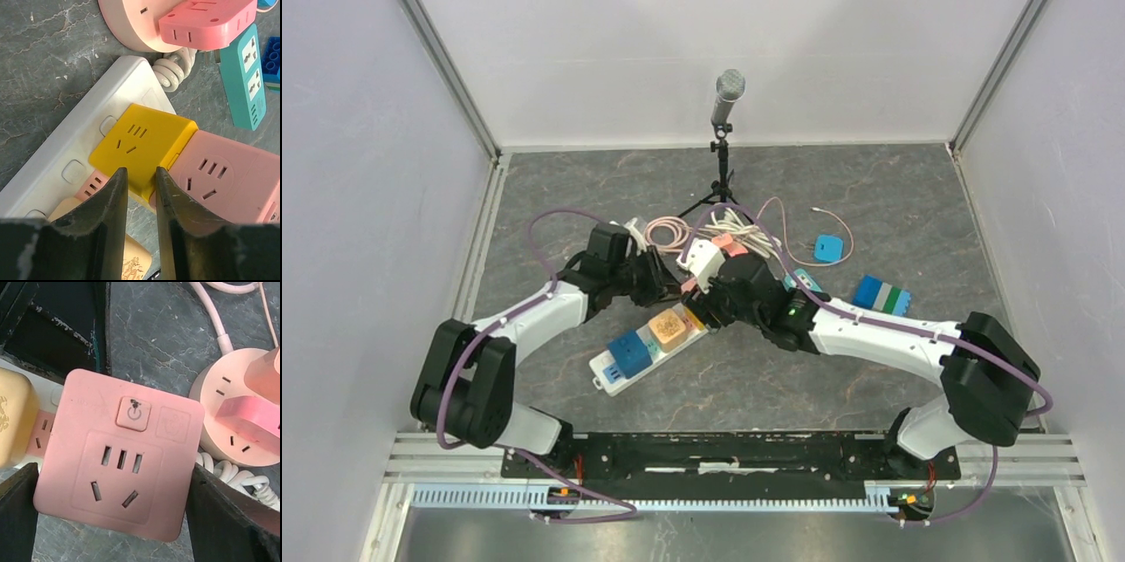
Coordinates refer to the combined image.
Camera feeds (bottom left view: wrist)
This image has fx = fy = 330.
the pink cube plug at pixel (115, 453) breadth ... 5.7cm
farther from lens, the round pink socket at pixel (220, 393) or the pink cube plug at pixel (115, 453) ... the round pink socket
